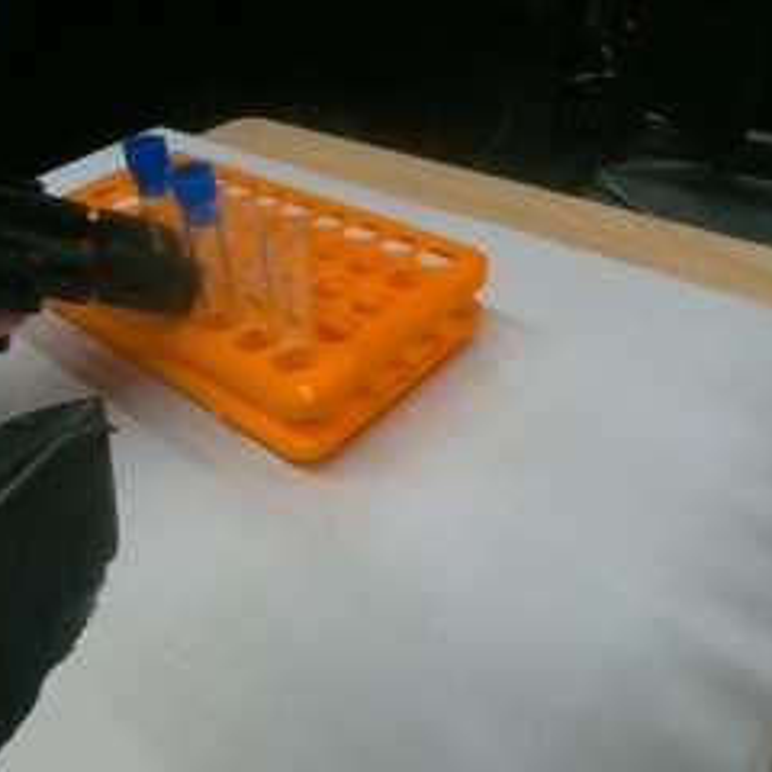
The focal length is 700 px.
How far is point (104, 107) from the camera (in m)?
1.223
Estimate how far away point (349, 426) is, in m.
0.279
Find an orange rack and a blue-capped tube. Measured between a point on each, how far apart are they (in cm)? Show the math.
Orange rack: at (400, 278), depth ~ 31.0 cm
Blue-capped tube: at (191, 175), depth ~ 25.1 cm
Gap across the image ~ 8.2 cm
Depth gap = 31.0 - 25.1 = 5.9 cm
Distance = sqrt(gap across the image**2 + depth gap**2) = sqrt(8.2**2 + 5.9**2) = 10.1 cm
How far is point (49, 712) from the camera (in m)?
0.217
